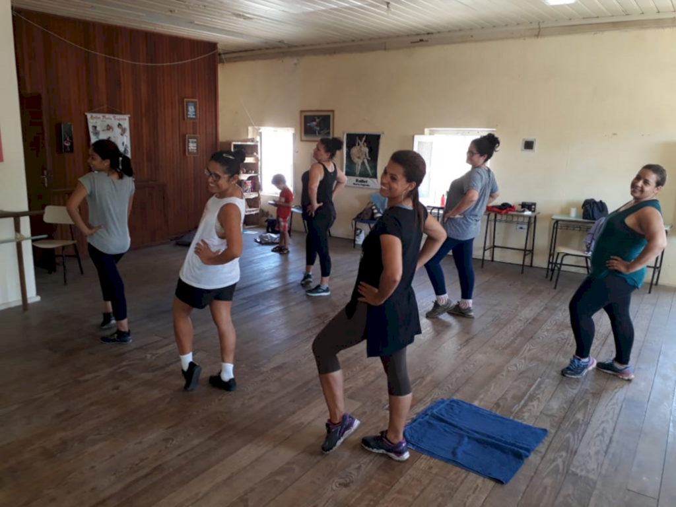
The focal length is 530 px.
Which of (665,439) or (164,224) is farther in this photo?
(164,224)

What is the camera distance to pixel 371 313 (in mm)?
2316

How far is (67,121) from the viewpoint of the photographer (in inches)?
256

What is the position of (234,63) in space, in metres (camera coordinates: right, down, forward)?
(-1.85, -3.39, 9.50)

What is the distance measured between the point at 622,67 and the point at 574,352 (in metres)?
3.80

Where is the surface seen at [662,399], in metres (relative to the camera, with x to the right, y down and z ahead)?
(2.04, 0.91, 3.34)

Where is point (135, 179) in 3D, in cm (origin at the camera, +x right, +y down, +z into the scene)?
(-279, -102, 731)

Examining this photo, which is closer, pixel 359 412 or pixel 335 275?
pixel 359 412

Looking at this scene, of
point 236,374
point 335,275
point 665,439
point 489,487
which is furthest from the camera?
point 335,275

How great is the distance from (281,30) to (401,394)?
6.21 meters

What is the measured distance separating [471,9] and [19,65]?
5069 mm

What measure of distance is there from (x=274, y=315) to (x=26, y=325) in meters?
2.00

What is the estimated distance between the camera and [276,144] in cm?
946

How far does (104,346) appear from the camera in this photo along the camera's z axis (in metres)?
3.89

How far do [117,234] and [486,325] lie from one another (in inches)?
121

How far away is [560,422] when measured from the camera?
9.90 feet

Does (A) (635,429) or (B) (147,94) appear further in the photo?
(B) (147,94)

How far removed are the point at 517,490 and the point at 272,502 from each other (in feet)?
3.63

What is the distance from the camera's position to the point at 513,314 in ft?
16.3

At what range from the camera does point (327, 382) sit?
255 centimetres

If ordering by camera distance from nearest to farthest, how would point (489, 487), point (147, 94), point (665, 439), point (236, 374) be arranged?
1. point (489, 487)
2. point (665, 439)
3. point (236, 374)
4. point (147, 94)

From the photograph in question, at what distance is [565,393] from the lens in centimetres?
338

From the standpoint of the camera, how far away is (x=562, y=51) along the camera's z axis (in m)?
6.38
